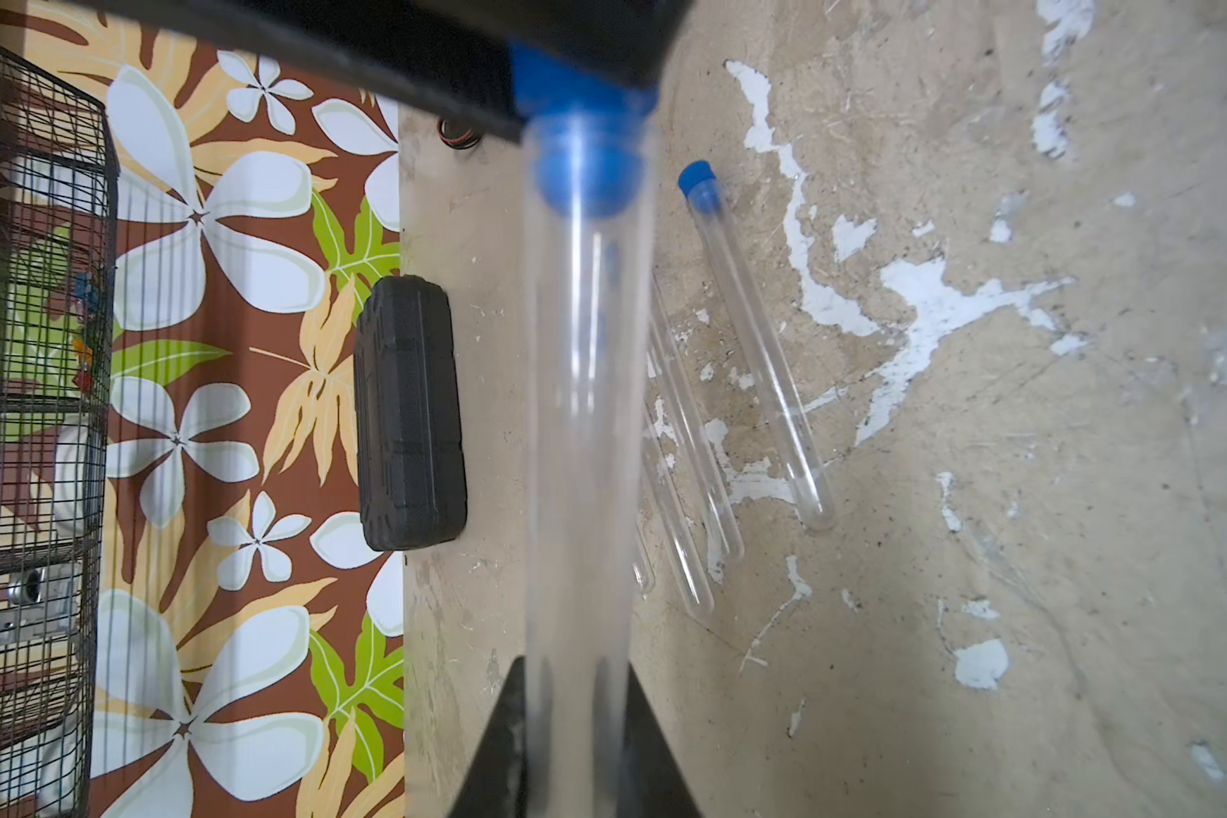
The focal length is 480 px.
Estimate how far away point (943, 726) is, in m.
0.15
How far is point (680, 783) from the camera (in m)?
0.06
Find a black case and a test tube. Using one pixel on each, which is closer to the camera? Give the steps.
Black case: at (410, 459), depth ~ 41.9 cm
Test tube: at (706, 201), depth ~ 22.2 cm
Comparison: 22.2 < 41.9
Answer: test tube
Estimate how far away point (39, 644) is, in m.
0.37
